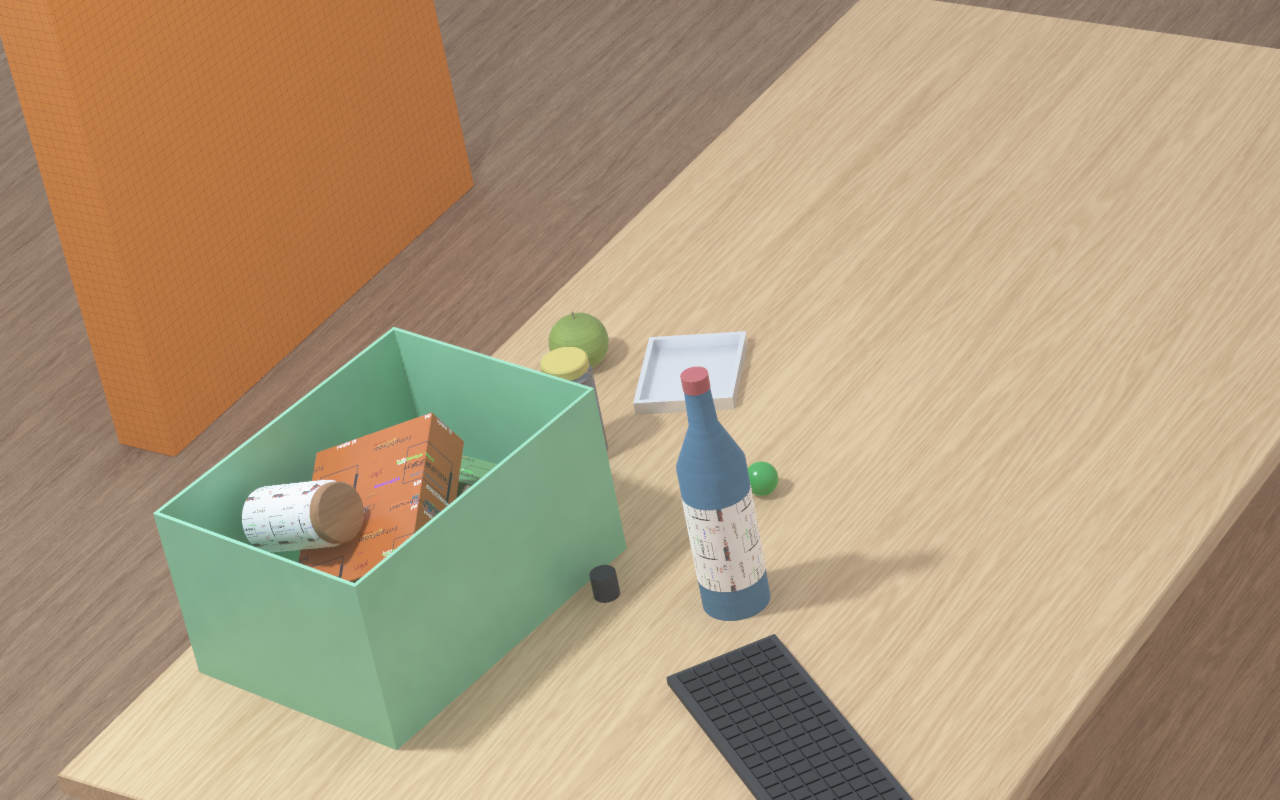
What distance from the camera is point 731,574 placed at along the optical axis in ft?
13.446

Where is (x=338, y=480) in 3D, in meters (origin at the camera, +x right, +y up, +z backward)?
(-0.335, -0.089, -4.192)

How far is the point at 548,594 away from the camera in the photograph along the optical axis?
4.185 metres

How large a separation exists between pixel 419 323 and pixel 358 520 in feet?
6.172

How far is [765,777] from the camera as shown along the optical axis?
3875 millimetres

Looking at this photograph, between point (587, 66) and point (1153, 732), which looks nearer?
point (1153, 732)

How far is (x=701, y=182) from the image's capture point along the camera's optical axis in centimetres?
493.4

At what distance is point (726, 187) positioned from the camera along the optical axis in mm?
4913

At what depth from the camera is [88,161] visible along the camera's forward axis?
547.8 cm

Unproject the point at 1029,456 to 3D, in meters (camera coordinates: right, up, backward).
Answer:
(0.443, -0.064, -4.299)

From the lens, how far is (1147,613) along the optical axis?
4025 mm

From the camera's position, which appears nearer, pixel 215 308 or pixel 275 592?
pixel 275 592

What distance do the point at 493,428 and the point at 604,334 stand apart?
1.038ft

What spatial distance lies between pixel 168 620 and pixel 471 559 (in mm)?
1444

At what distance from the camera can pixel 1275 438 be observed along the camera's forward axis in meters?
4.250

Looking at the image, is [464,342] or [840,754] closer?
[840,754]

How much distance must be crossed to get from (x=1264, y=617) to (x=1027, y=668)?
3.629ft
